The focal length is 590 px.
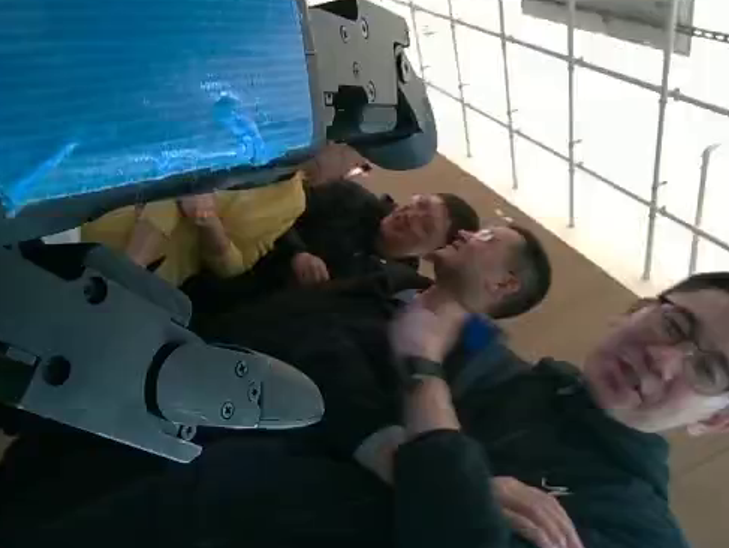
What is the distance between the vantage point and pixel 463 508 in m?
0.538

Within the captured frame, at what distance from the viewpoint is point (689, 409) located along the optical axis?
652 millimetres

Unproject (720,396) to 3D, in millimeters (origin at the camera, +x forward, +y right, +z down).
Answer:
(639, 373, 128)

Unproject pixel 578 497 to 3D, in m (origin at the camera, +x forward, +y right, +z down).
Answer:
(0.653, 0.232, 0.243)

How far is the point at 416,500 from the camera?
55.5 cm

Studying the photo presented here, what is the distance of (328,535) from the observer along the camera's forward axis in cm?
59.7

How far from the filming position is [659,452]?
0.693 metres

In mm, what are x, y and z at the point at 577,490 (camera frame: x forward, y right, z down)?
(661, 233, 238)

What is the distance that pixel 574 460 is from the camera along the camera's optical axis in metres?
0.688

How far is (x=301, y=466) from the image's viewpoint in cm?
66.7

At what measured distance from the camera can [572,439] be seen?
710 mm

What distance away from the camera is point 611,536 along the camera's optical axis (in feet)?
2.055
